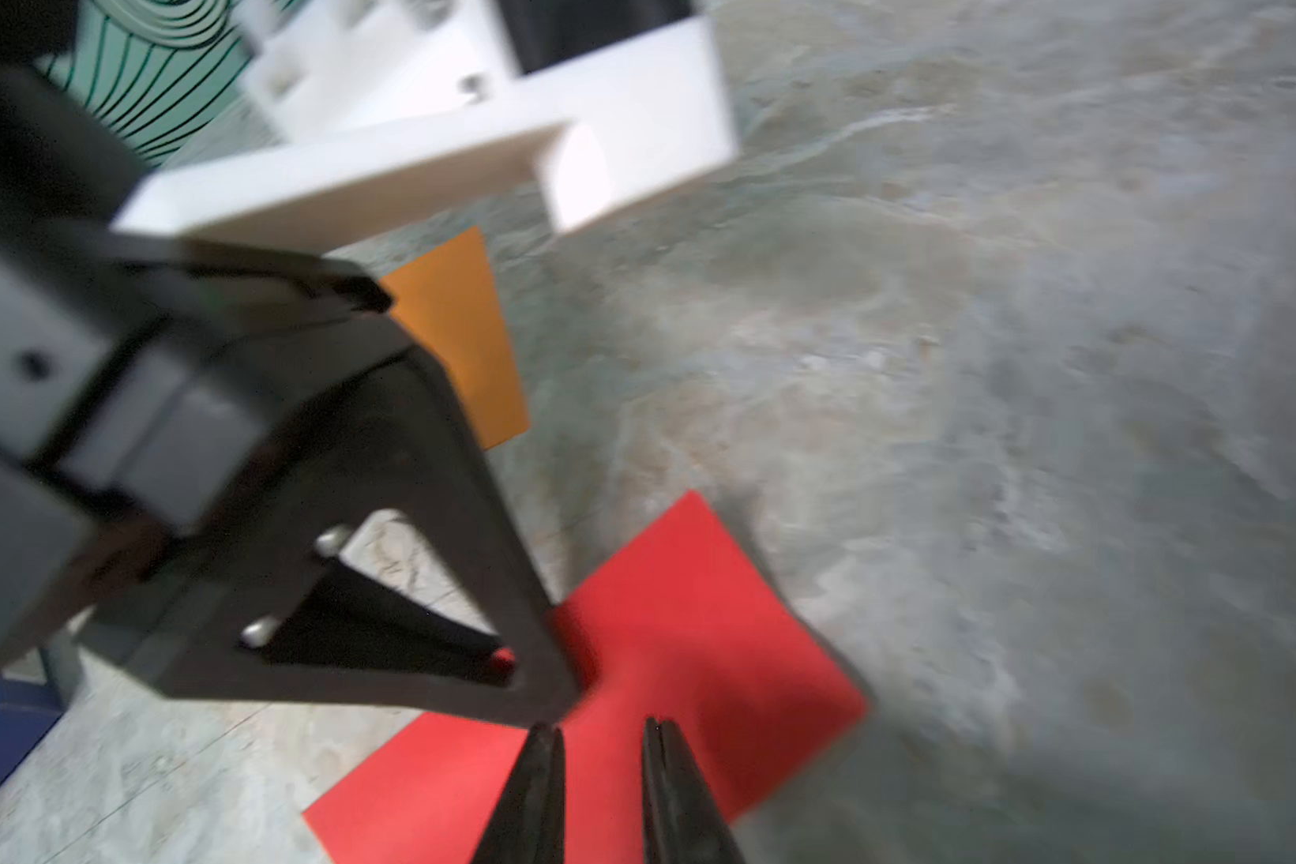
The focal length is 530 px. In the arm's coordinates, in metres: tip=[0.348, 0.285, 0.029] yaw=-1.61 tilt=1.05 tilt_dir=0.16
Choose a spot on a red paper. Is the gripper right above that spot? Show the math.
Red paper: pixel (691, 648)
Where the gripper would land: (633, 772)
Offset right in the picture ≈ 0.015 m
Offset up in the picture ≈ 0.024 m
Picture right, in the arm's axes = (cos(yaw), sin(yaw)) = (cos(-1.61), sin(-1.61)) = (-0.039, -0.999)
Picture up, in the arm's axes = (-sin(yaw), cos(yaw)) = (0.999, -0.039)
Move = offset right · picture right + offset up · picture up = 0.015 · (-0.039, -0.999) + 0.024 · (0.999, -0.039) = (0.023, -0.016) m
Goal = tip + move = (0.348, 0.285) + (0.023, -0.016) = (0.371, 0.269) m
Distance to move = √(0.023² + (-0.016)²) = 0.028 m
Lined up (within 0.02 m)? 0.028 ≥ 0.02, so no
